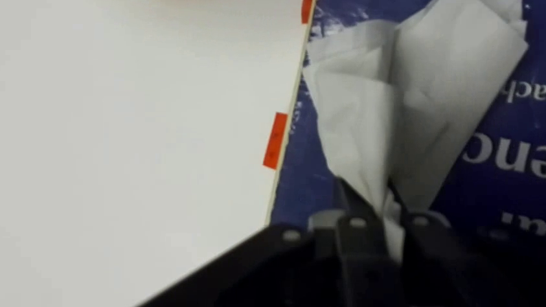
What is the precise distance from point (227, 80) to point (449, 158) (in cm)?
12.7

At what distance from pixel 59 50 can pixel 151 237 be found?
0.12m

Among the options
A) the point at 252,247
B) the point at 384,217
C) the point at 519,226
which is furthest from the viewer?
the point at 519,226

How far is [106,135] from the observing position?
27.6cm

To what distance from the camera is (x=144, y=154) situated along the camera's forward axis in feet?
0.88

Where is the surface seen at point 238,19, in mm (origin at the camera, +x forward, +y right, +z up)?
(247, -18, 70)

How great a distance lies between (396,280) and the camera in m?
0.10

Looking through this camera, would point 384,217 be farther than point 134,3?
No

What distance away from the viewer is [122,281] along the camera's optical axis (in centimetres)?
27.7

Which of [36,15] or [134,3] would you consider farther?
[36,15]

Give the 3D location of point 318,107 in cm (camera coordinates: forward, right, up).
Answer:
(15.8, 1.5, 1.5)

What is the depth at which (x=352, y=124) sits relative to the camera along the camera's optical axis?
0.15 metres

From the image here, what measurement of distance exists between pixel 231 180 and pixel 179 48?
7.7 centimetres

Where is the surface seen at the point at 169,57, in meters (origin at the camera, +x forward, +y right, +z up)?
(0.261, -0.057, 0.053)

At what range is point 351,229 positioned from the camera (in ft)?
0.41

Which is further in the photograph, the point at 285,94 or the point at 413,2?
the point at 285,94

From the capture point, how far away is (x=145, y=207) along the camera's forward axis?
0.27 m

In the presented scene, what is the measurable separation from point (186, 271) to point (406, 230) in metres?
0.17

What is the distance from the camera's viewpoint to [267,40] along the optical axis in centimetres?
24.2

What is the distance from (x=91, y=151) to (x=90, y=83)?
40 mm

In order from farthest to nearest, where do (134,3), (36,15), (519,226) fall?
(36,15) > (134,3) > (519,226)

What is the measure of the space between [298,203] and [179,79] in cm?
10.9

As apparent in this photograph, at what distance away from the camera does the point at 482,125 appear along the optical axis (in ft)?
0.57
